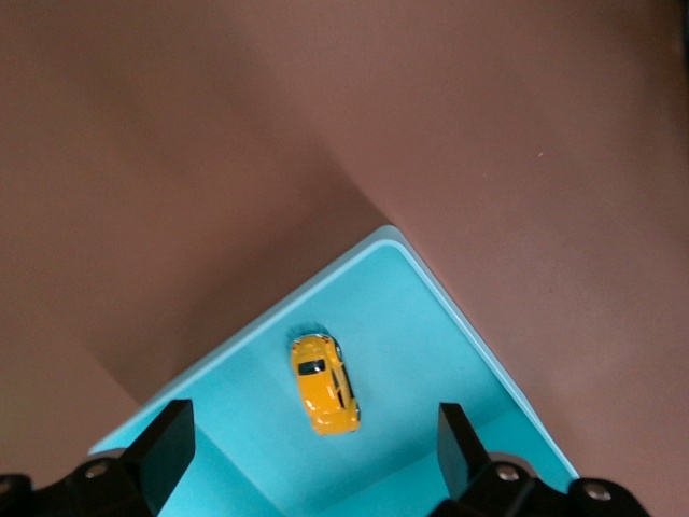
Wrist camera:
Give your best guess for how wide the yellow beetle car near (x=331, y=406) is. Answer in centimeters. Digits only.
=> 4.7
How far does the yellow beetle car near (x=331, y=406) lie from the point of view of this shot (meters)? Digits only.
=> 0.382
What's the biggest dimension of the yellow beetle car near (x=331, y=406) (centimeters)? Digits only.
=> 9.8
